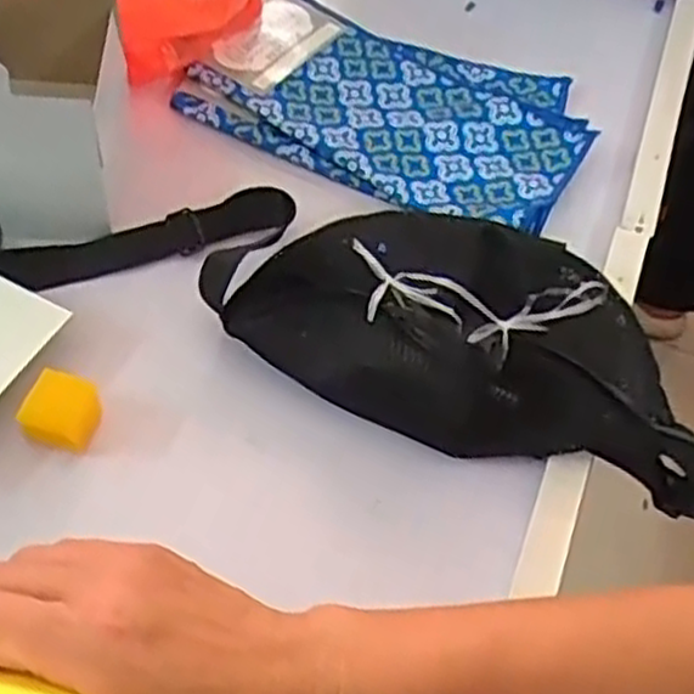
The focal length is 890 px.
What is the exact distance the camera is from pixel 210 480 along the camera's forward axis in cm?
53.5

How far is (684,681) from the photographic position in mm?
337

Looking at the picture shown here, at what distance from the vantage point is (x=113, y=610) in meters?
0.292

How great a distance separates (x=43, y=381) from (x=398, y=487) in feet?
0.712

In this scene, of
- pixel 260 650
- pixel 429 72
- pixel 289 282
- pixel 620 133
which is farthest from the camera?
pixel 620 133

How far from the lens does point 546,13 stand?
0.865 meters

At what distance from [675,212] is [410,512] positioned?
4.021 feet

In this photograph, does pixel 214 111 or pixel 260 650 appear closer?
pixel 260 650

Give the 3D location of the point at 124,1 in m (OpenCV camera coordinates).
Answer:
(-0.156, -0.242, 0.614)

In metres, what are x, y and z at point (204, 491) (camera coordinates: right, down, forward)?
(-0.085, 0.086, 0.533)

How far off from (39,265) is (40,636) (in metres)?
0.343

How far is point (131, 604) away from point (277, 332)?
0.873 ft

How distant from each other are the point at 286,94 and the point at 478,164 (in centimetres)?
15.7

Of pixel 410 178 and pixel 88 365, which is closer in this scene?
pixel 88 365

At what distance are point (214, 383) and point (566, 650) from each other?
27.8 centimetres

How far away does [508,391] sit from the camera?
54.6 centimetres

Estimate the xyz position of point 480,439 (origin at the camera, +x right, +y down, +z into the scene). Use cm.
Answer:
(7.8, 5.4, 53.2)

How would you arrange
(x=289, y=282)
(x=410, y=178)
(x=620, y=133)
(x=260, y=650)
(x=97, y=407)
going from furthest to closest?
(x=620, y=133)
(x=410, y=178)
(x=289, y=282)
(x=97, y=407)
(x=260, y=650)

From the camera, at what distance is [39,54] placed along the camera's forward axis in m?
0.588

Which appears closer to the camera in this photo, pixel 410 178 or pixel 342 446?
pixel 342 446

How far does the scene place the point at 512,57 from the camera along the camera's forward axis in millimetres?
934

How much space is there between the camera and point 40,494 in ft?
1.685

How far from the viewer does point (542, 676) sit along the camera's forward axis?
0.332 m
